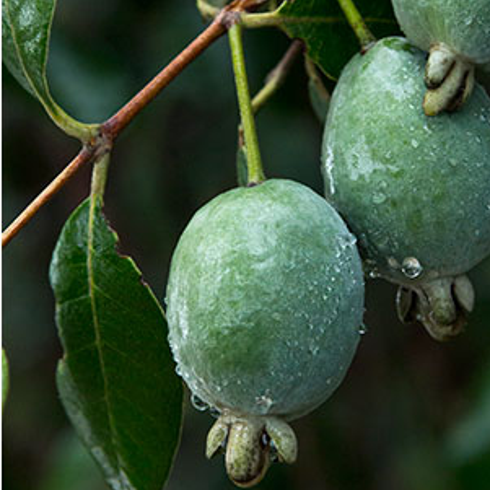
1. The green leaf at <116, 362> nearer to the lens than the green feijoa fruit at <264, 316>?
nope
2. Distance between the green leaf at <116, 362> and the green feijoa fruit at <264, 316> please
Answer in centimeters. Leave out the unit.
6.4
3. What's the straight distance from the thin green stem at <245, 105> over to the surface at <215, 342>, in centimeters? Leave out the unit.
5.4
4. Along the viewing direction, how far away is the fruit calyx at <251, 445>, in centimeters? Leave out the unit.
35.0
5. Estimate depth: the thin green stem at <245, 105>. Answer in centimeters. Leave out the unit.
37.1
